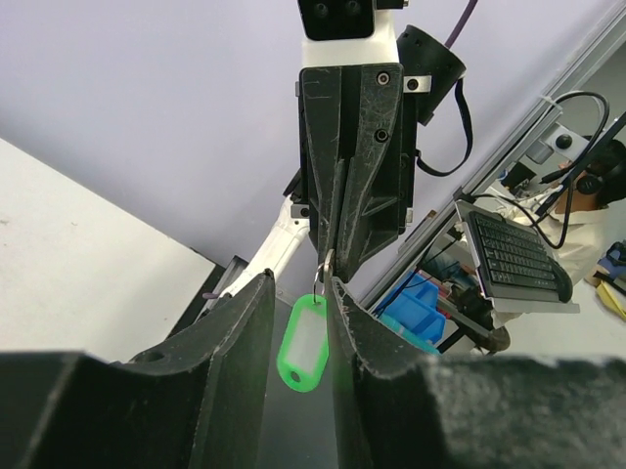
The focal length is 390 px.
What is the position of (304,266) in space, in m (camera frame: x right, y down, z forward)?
(-0.014, 0.059, 0.830)

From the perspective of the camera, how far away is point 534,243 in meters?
0.783

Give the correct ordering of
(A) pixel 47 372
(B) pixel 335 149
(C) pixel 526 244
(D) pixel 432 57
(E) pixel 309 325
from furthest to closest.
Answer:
1. (C) pixel 526 244
2. (D) pixel 432 57
3. (B) pixel 335 149
4. (E) pixel 309 325
5. (A) pixel 47 372

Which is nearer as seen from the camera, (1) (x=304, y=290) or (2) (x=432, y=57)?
(2) (x=432, y=57)

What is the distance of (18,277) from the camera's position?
0.553 m

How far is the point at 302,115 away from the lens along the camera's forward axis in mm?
222

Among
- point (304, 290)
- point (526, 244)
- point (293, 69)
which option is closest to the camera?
point (293, 69)

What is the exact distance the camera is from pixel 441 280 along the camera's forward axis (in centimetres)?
148.5

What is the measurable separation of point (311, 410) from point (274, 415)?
0.081m

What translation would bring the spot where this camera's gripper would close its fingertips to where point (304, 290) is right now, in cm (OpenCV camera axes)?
(-0.9, 9.8, 70.9)

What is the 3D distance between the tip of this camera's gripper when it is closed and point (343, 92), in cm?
12.0

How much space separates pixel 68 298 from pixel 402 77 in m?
0.580

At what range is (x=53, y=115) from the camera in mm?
743

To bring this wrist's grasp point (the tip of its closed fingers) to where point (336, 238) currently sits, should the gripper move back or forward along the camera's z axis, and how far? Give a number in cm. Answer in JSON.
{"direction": "forward", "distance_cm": 3.2}

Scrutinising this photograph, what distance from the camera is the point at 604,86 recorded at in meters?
0.753

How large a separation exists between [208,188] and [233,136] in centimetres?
12.3

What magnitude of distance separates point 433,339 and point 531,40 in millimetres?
764

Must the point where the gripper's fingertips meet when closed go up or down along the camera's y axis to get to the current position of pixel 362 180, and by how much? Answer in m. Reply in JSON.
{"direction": "up", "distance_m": 0.046}

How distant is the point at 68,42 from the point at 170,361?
0.821m

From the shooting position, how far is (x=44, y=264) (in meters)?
0.591

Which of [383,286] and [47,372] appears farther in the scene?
[383,286]

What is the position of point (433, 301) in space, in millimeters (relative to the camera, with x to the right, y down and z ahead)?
(375, 191, 1172)

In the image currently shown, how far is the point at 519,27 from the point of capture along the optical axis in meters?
0.581

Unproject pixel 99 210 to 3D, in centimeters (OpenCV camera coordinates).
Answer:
(-41.3, -5.5, 74.4)

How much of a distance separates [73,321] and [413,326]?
32.03 inches

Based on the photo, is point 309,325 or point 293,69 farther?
point 293,69

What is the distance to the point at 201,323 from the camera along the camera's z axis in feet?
0.314
